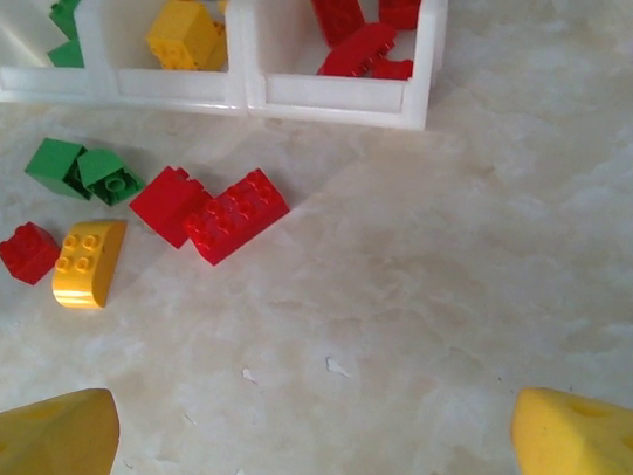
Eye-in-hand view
Question: In this picture, how far from the camera is the spot at pixel [149, 268]? Say it as you would aloud.
Answer: three hundred seventeen millimetres

Question: So is the spot at pixel [323, 345] further from the camera than 600 millimetres, would you say? True or false?
Answer: false

Question: What's the depth of the spot at pixel [183, 318] in this frame? Say it as you would aloud.
Answer: two hundred ninety-five millimetres

